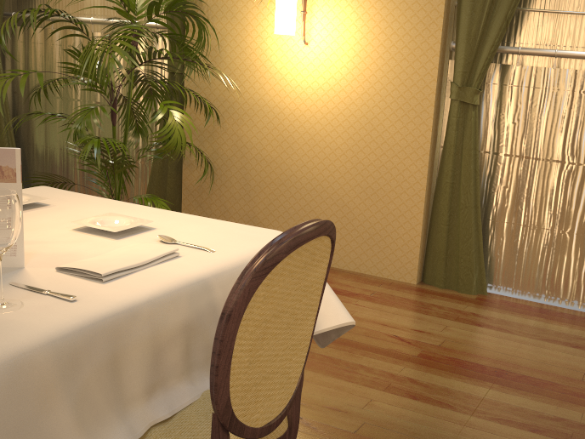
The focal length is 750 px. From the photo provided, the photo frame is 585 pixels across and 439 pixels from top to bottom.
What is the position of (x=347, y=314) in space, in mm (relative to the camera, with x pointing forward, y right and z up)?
(2072, 152, -262)

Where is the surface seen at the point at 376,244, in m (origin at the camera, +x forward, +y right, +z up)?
(4.34, 0.49, -0.15)

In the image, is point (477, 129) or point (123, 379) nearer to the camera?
point (123, 379)

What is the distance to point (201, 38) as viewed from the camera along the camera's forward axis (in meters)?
4.05

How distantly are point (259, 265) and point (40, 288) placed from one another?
53cm

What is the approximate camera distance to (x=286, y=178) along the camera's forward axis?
456 centimetres

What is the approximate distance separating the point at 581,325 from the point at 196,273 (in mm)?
2612

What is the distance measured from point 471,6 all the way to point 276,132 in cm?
135

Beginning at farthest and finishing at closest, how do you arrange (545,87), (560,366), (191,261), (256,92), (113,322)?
1. (256,92)
2. (545,87)
3. (560,366)
4. (191,261)
5. (113,322)

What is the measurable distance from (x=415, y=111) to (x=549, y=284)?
120 cm

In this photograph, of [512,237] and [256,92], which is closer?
[512,237]

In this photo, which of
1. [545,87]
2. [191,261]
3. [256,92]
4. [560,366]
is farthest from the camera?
[256,92]

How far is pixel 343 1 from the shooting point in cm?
418

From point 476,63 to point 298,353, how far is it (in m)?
2.66

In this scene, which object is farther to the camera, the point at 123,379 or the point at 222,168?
the point at 222,168

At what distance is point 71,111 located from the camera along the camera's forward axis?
5532mm

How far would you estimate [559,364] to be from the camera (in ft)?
10.7

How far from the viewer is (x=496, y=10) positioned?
12.5 feet

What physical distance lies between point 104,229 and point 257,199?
2661 millimetres

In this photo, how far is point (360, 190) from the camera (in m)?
4.33

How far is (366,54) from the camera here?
417cm

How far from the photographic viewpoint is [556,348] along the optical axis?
3432 millimetres

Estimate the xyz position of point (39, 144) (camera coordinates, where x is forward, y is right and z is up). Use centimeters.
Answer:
(575, -188, 56)
